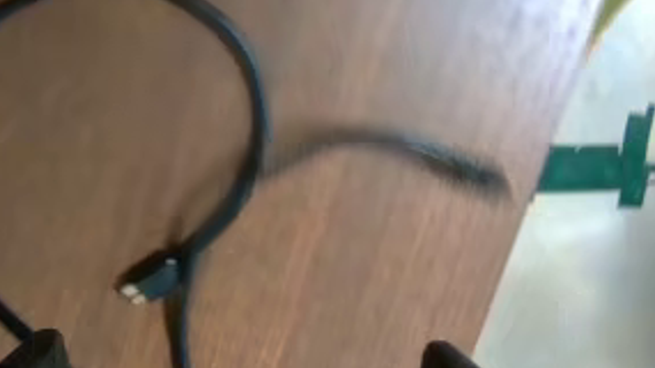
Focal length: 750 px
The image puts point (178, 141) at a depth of 32 centimetres.
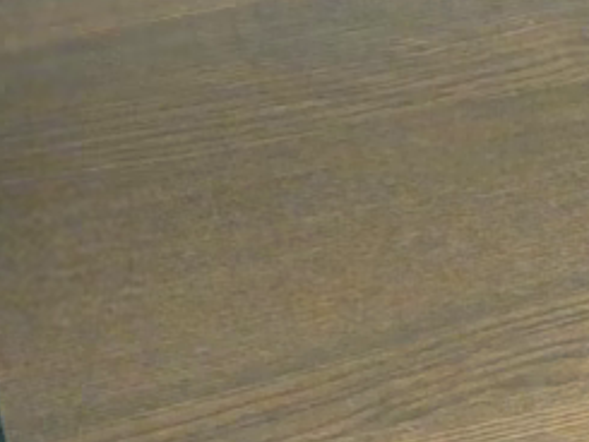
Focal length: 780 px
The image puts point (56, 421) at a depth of 41 centimetres.
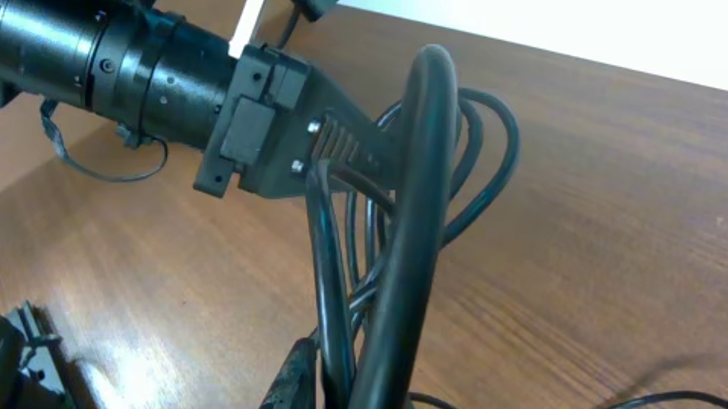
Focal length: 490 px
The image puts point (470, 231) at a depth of 53 centimetres.
